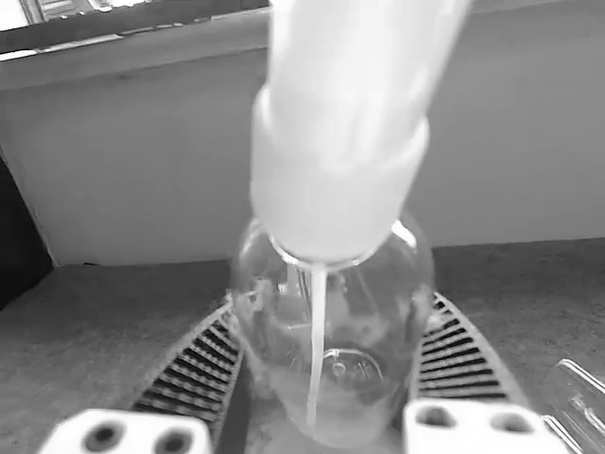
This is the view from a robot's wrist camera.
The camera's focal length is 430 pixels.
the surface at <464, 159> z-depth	44.1 cm.
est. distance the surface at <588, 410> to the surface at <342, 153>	30.4 cm.
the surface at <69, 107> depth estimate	48.2 cm.
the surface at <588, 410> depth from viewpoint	27.6 cm.
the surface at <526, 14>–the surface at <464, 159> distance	13.7 cm.
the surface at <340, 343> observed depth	10.3 cm.
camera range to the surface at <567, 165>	42.8 cm.
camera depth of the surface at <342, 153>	6.8 cm.
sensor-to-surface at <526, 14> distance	36.9 cm.
